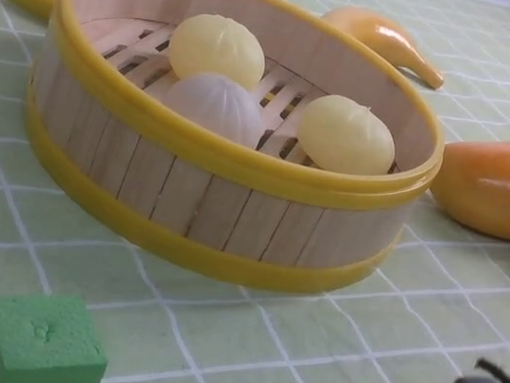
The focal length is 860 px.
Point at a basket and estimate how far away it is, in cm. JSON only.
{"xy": [204, 204], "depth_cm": 38.0}
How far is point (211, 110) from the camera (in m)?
0.400
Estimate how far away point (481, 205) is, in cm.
50.7
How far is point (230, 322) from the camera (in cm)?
37.8
